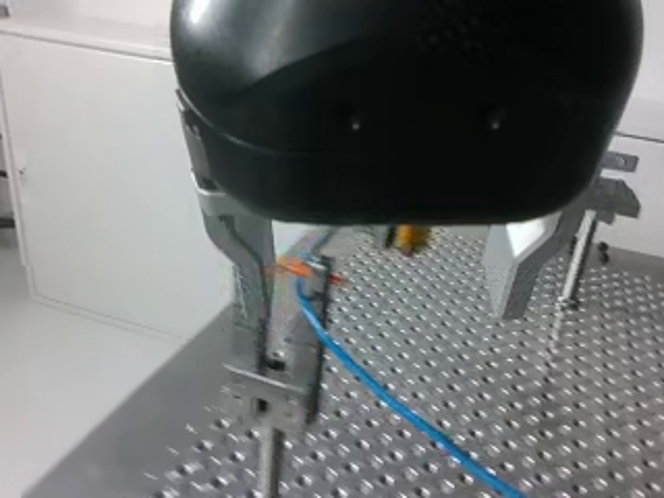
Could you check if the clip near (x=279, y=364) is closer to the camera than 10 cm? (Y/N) N
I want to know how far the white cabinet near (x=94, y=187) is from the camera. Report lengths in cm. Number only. 152.7
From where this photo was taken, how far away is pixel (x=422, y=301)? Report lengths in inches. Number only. 20.8
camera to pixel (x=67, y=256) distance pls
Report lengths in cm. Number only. 164.9
